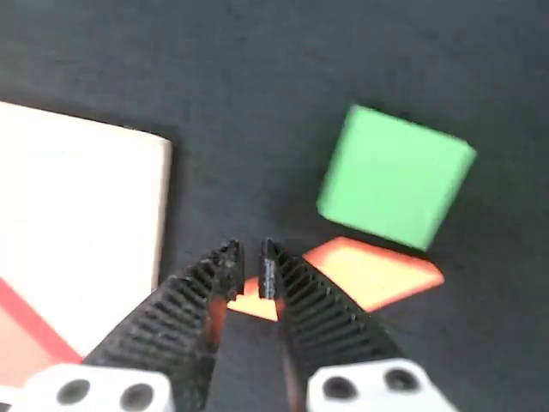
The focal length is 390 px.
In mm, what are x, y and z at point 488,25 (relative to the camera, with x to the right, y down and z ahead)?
(64, -51, 114)

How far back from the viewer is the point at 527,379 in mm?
163

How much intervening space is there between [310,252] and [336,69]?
0.207 feet

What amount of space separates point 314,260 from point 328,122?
0.157ft

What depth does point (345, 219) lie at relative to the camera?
5.00 inches

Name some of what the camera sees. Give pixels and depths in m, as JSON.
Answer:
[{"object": "orange parallelogram", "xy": [369, 275], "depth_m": 0.133}, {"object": "green square", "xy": [395, 176], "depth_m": 0.121}]

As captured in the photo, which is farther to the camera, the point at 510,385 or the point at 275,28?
the point at 510,385

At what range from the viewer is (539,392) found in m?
0.17

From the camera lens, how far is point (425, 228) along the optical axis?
12.8 centimetres

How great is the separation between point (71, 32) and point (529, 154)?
0.15m

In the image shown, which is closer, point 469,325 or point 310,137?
point 310,137

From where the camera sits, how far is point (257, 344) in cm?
15.6

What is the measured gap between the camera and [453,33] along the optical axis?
0.376ft

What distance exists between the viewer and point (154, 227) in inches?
5.37

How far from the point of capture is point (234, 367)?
0.16m

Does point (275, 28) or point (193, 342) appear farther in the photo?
point (275, 28)

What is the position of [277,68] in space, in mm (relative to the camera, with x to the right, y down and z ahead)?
(2, -40, 118)

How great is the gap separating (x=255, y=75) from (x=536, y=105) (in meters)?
0.09
